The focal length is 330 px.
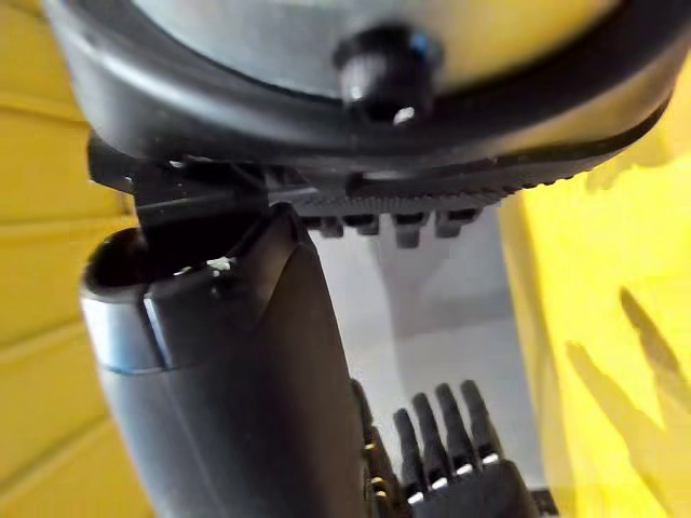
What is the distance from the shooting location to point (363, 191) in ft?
0.248

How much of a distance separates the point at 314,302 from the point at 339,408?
0.026 meters

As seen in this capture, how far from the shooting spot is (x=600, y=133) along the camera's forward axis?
63 millimetres

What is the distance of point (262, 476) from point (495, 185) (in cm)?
7.9

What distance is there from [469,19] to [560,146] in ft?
0.102

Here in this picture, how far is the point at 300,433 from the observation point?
0.063 m

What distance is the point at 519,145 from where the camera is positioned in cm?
6.1

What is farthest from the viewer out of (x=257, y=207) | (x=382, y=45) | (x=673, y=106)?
(x=673, y=106)

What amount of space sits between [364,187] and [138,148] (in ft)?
0.148

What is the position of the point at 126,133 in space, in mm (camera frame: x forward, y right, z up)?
(60, -41, 24)

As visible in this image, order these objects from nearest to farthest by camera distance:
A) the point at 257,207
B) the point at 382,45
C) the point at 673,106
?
the point at 382,45, the point at 257,207, the point at 673,106

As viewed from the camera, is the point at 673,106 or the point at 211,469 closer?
the point at 211,469

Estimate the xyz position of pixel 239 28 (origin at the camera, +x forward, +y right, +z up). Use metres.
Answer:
(0.045, -0.016, 0.033)

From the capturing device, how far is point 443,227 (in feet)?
0.340

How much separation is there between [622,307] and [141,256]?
26.3cm

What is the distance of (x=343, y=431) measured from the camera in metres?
0.076

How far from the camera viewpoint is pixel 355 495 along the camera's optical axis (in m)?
0.083

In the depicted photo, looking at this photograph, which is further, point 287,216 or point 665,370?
point 665,370

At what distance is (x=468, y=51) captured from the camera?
0.158 ft

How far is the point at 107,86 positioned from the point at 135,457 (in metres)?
0.063

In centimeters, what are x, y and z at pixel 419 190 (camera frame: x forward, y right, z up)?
(7.7, 1.6, 1.8)

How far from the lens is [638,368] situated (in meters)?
0.207

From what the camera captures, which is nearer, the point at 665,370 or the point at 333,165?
the point at 333,165
